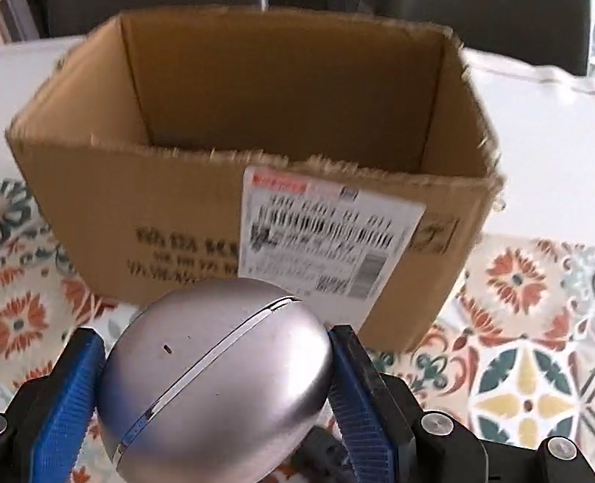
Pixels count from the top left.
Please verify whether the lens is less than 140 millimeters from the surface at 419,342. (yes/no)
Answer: no
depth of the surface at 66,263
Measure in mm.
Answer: approximately 329 millimeters
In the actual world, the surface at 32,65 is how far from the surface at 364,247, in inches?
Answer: approximately 22.7 inches
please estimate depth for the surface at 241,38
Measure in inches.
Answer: approximately 11.2 inches
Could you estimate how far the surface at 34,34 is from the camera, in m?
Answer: approximately 1.498 meters
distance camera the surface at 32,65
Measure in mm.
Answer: approximately 530 millimeters
